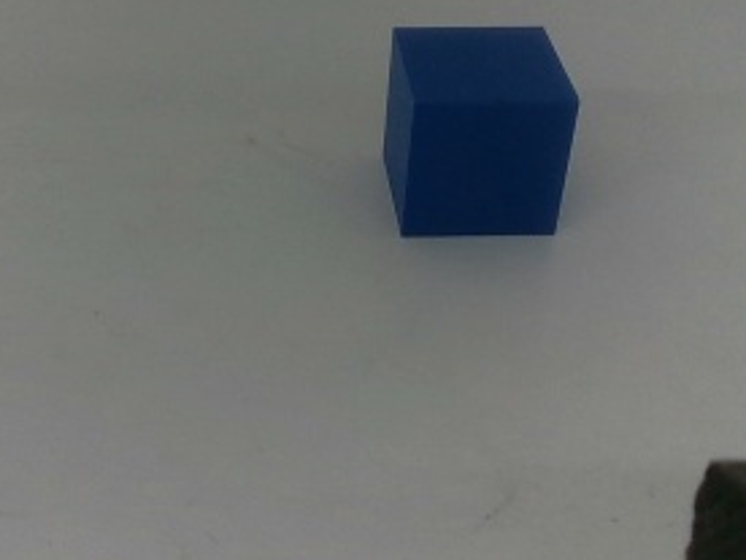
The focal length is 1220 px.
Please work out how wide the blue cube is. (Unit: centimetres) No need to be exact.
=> 6
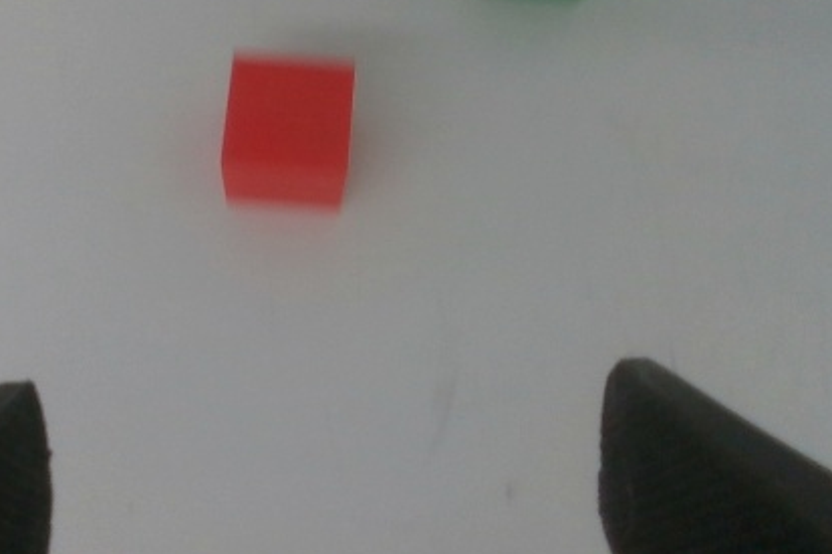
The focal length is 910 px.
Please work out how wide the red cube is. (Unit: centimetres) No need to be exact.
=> 5
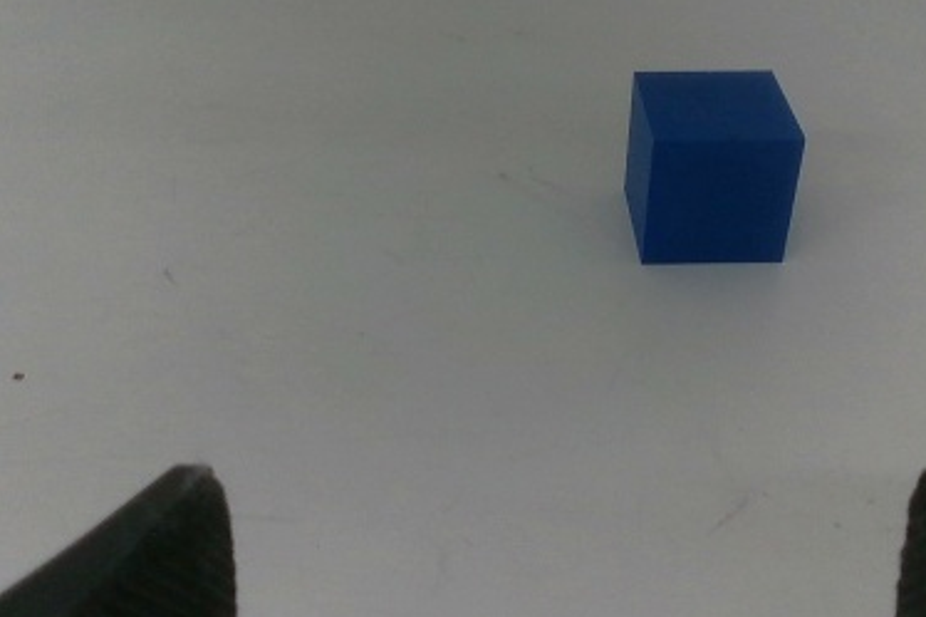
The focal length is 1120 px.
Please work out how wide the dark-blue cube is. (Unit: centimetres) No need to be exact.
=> 6
